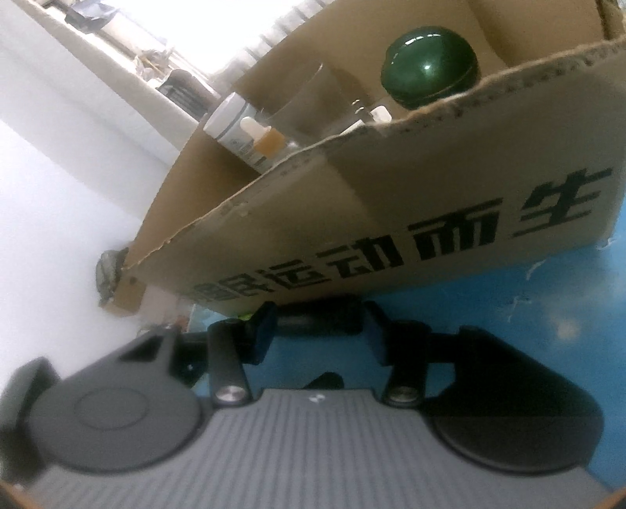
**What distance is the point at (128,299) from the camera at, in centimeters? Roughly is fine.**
~105 centimeters

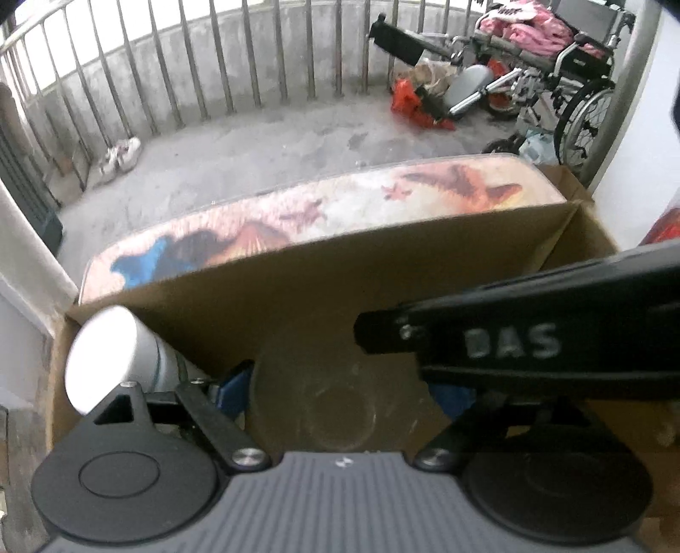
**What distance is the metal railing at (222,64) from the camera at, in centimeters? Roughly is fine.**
~125 centimeters

